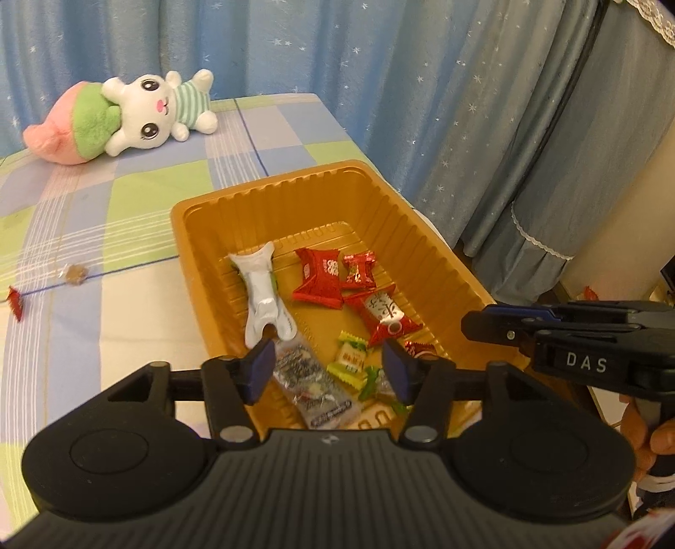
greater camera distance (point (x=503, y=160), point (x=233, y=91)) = Point (x=503, y=160)
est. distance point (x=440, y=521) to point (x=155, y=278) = 12.5 in
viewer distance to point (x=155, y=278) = 11.2 in
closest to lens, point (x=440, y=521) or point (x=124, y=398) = Point (x=440, y=521)
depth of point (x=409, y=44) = 25.1 in
